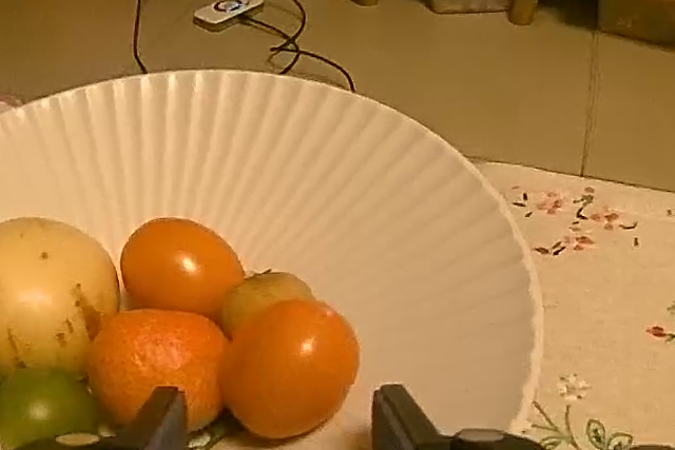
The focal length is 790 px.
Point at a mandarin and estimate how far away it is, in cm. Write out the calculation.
Location: (155, 363)
Edges: (86, 365), (220, 372)
Size in the image = √((220 - 86)² + (372 - 365)²) = 134 px
True size ≈ 3.4 cm
Depth = focal length × true size / size in the image = 790 × 3.4 / 134 = 20.0 cm
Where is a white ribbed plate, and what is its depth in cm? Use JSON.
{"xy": [287, 150], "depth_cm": 25.7}
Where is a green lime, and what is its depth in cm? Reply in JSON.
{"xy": [41, 404], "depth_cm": 18.5}
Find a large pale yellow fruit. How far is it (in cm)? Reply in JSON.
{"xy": [33, 309], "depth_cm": 20.0}
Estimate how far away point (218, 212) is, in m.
0.257
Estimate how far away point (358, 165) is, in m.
0.245
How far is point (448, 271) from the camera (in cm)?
20.7
